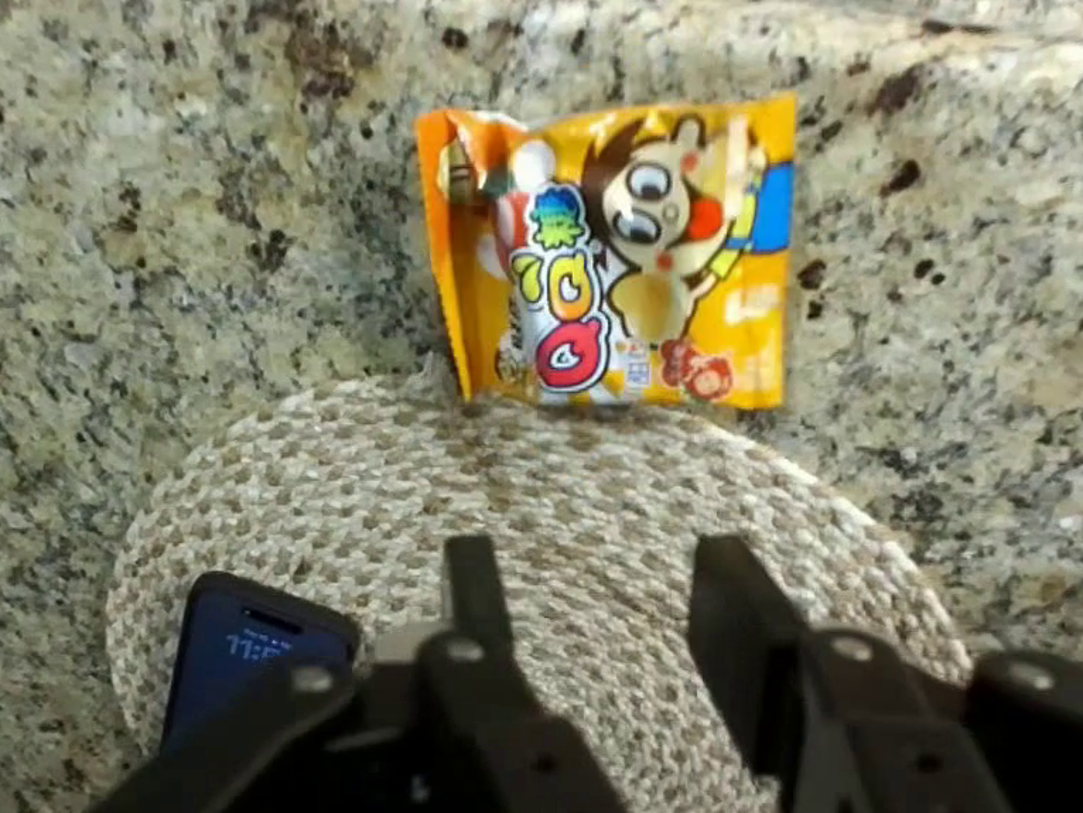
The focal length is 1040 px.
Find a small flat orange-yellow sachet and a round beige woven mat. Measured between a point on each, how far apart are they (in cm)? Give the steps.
Small flat orange-yellow sachet: pixel (619, 262), depth ~ 30.6 cm
Round beige woven mat: pixel (338, 481), depth ~ 40.2 cm
Offset in the image plane ~ 10.9 cm
Depth offset = 40.2 - 30.6 = 9.6 cm
Distance = sqrt(offset in the image plane**2 + depth offset**2) = sqrt(10.9**2 + 9.6**2) = 14.5 cm
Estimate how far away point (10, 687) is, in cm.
52.0
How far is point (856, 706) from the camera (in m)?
0.112
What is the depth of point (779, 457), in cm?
35.7
